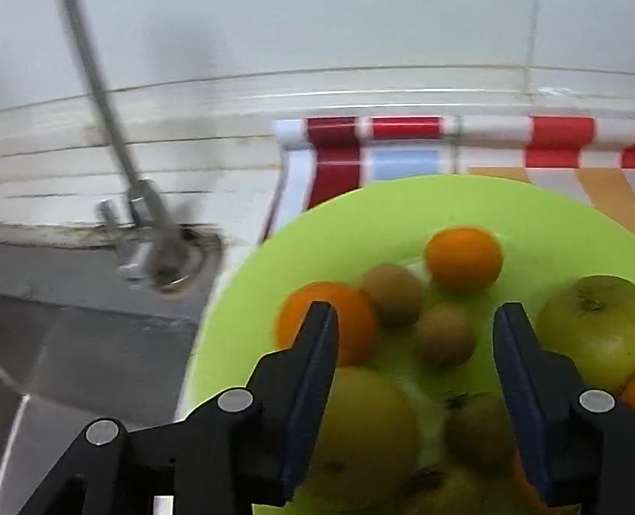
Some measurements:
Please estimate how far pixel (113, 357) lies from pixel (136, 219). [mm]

That's roughly 80 mm.

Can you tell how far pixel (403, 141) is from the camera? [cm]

I'd estimate 27.2 cm.

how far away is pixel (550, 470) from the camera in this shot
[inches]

Maybe 2.6 in.

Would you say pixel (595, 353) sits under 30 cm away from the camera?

Yes

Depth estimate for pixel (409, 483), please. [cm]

I'd estimate 13.9 cm.

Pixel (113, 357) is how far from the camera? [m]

Close to 0.249 m.

